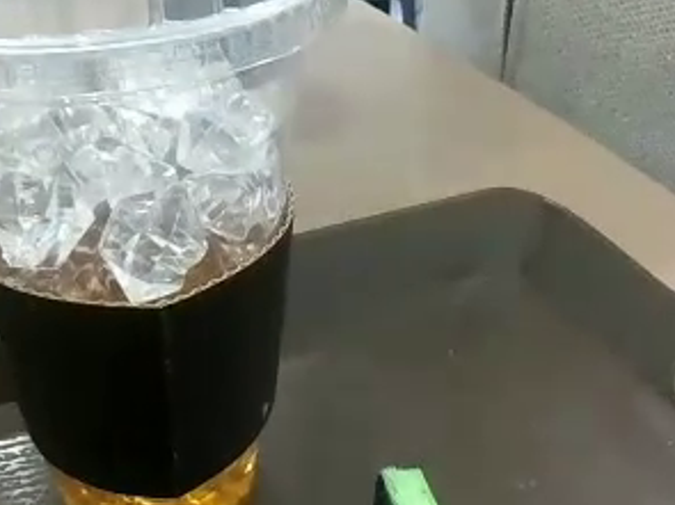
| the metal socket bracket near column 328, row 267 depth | not in view |
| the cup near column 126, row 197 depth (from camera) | 13.8 centimetres |
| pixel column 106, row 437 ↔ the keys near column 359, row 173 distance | keys not found |
